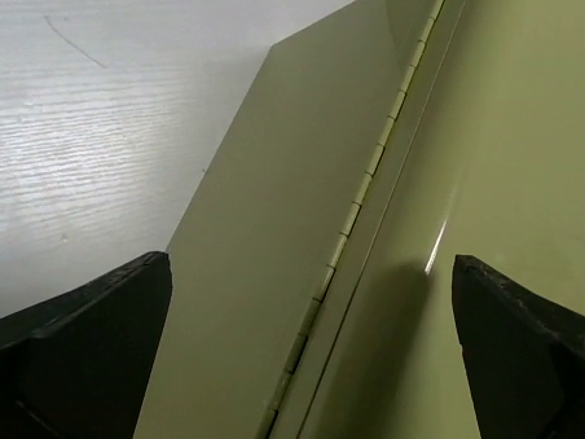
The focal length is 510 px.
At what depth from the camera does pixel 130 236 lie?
0.31m

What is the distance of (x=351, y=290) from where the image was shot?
160 millimetres

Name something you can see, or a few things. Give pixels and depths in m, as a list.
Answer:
- hinged lid (440, 218): 0.158 m

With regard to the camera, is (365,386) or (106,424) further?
(365,386)

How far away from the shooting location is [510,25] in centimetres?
18.3

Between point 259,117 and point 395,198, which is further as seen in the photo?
point 259,117

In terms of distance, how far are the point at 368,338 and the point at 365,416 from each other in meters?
0.02

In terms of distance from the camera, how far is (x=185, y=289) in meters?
0.27

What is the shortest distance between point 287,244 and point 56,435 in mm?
120

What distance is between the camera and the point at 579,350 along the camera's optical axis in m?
0.07

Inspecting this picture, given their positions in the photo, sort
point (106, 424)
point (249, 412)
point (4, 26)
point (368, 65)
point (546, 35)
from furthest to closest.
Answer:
point (4, 26)
point (368, 65)
point (546, 35)
point (249, 412)
point (106, 424)

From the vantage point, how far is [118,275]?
126 millimetres

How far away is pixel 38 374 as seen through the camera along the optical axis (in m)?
0.09

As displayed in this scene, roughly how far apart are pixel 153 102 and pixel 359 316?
0.721ft

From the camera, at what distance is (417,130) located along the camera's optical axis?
17.3 centimetres

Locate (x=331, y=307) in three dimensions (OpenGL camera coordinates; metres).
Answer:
(0.013, -0.028, -0.163)

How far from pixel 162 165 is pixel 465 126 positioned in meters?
0.21

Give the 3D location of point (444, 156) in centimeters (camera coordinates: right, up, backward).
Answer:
(5.0, 2.1, -16.3)
